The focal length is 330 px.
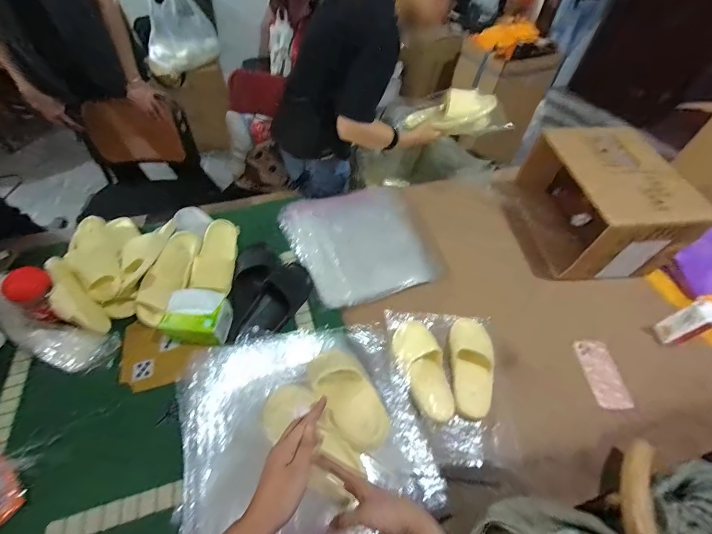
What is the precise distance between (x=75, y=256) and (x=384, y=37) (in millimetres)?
993

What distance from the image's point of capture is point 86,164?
187.1 cm

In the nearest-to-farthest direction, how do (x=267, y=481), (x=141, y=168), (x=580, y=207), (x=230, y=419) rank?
1. (x=267, y=481)
2. (x=230, y=419)
3. (x=580, y=207)
4. (x=141, y=168)

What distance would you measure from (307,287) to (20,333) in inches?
26.07

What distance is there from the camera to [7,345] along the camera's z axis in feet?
2.536

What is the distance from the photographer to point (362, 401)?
600 mm

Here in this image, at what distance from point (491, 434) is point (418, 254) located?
1.729ft

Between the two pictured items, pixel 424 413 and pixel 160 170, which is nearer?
pixel 424 413

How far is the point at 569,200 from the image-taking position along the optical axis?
1.090m

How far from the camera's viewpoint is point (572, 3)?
204.8cm

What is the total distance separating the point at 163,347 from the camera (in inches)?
30.69

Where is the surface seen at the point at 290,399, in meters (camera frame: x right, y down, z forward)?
(-0.136, 0.276, 0.693)

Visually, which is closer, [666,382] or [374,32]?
[666,382]

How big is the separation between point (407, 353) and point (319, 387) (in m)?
0.227

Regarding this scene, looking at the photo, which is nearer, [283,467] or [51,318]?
[283,467]

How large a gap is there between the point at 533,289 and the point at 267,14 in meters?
2.132

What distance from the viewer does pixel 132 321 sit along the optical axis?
819 millimetres

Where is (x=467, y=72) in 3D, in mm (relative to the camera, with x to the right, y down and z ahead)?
(613, -1066, 1823)

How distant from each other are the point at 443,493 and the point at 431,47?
2.004 meters

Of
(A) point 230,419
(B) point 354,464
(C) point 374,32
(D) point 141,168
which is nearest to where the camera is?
(B) point 354,464

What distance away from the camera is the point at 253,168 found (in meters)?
1.444

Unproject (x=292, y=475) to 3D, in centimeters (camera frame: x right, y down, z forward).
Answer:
(-7.1, 23.2, 37.0)

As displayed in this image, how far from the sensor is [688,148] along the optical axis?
1.607 meters
